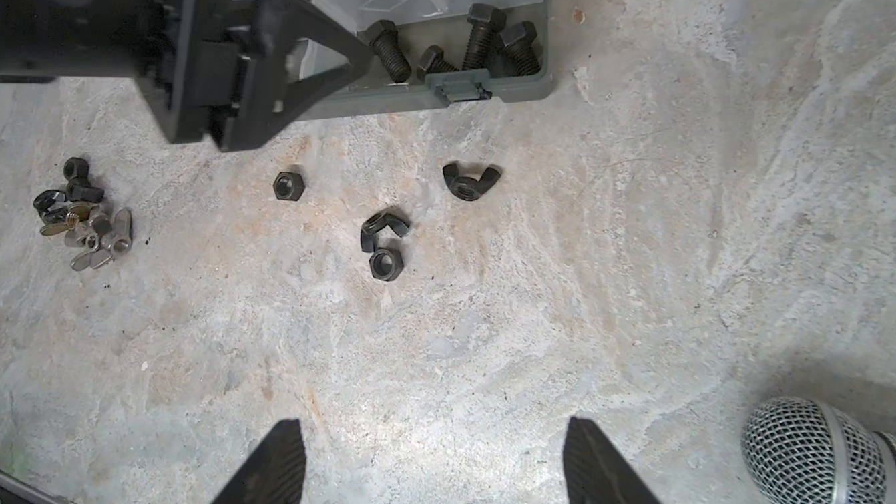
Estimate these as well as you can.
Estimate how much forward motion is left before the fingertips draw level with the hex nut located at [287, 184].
26.0 centimetres more.
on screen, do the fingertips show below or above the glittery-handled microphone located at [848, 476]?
In the picture, the fingertips are above the glittery-handled microphone located at [848, 476].
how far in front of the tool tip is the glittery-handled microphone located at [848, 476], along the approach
Still 5.1 centimetres.
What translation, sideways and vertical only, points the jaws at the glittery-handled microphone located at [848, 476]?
It needs 17.3 centimetres right and 9.4 centimetres down.
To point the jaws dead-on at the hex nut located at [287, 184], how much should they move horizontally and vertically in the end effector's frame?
It's 11.3 centimetres left and 7.2 centimetres down in the gripper's frame.
